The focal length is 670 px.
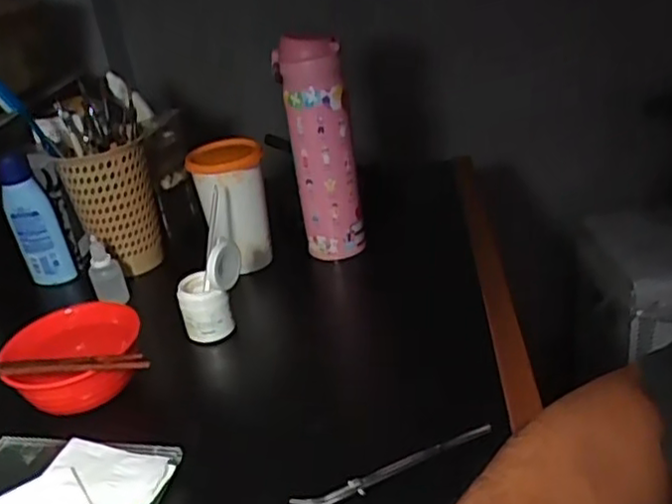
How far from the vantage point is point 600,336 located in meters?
1.141

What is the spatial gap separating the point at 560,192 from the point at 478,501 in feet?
3.674

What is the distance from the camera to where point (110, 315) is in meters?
0.568

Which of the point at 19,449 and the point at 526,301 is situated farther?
the point at 526,301

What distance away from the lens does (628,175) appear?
1.294 metres

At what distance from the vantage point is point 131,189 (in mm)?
681

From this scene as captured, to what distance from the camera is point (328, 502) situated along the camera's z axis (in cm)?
41.5

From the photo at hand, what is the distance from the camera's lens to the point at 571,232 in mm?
1368

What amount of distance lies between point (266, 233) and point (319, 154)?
108 millimetres

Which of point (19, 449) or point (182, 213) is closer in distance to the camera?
point (19, 449)

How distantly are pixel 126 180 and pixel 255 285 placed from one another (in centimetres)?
16.9

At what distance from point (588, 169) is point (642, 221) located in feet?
0.470

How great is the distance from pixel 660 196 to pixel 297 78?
82.8 centimetres

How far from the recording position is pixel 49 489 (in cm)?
43.8

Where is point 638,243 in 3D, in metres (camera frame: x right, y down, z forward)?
(0.552, -0.016, 1.247)

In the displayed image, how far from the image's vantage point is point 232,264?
581 millimetres

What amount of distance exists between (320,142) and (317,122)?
0.020 meters

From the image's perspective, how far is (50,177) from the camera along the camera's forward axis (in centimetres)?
68.8

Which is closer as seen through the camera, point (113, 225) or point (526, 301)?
point (113, 225)

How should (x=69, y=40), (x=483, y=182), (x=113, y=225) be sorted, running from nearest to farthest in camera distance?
(x=113, y=225) → (x=69, y=40) → (x=483, y=182)

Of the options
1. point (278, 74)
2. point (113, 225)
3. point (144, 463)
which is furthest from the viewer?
point (113, 225)

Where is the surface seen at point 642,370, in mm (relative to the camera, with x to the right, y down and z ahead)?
(173, 67, 386)

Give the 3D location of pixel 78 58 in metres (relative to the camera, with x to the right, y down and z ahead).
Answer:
(-0.404, -0.305, 1.046)
